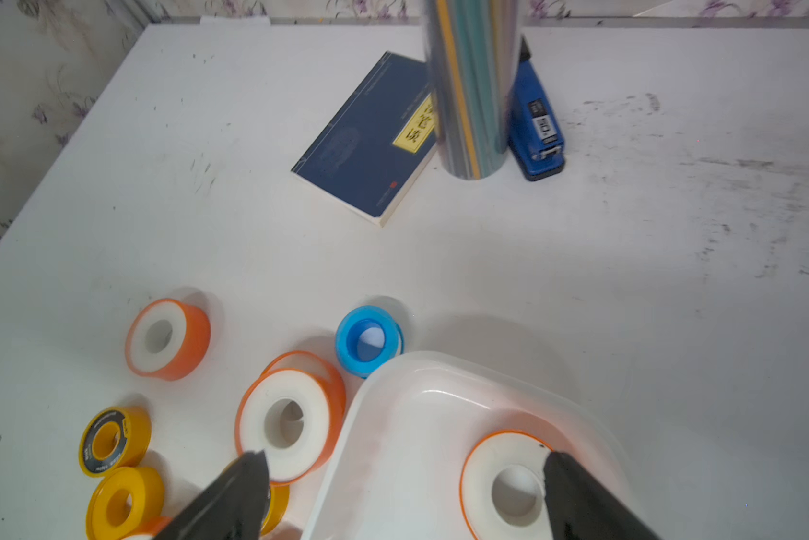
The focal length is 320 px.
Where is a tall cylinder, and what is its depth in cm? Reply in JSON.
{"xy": [475, 90], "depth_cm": 23.1}
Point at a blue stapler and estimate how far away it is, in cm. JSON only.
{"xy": [535, 130], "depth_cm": 27.6}
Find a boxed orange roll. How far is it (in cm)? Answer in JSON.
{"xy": [485, 464], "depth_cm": 20.7}
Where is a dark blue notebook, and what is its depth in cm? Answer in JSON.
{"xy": [357, 145], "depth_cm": 34.9}
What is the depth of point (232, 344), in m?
0.312
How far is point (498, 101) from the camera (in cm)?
24.6
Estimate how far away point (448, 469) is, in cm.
23.4
